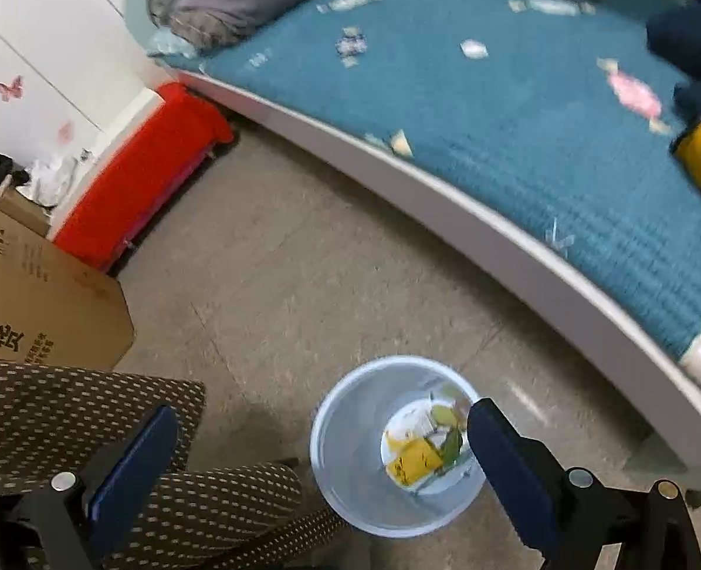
The depth of the point at [524, 172] is thirty-three centimetres.
The camera sees the point at [603, 245] at a depth of twenty-seven centimetres.
The estimated depth of the point at [36, 339] from the camera is eighty-two centimetres.
